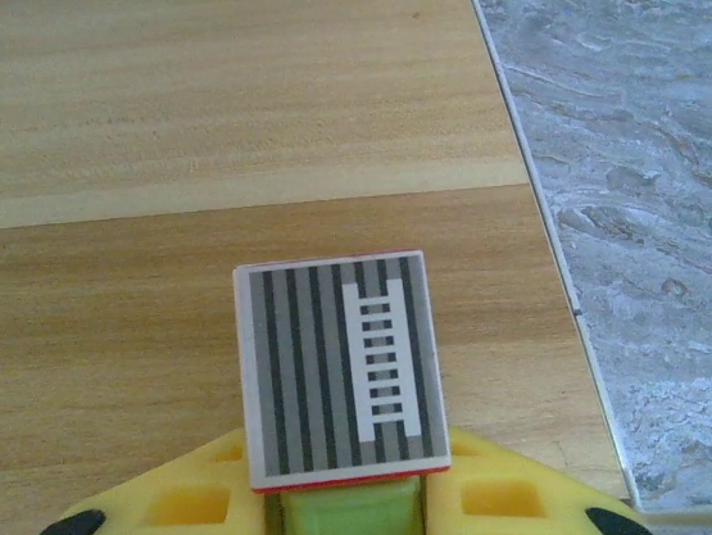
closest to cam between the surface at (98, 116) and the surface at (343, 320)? the surface at (343, 320)
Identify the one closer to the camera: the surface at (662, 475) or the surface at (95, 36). the surface at (95, 36)
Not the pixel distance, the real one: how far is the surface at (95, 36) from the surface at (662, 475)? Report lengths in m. ~0.317 m
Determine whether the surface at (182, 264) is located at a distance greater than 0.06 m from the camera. yes
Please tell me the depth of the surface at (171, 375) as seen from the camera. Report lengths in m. ~0.112 m
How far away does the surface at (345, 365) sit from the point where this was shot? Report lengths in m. ~0.067 m
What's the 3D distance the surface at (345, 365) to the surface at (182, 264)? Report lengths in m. ~0.072 m
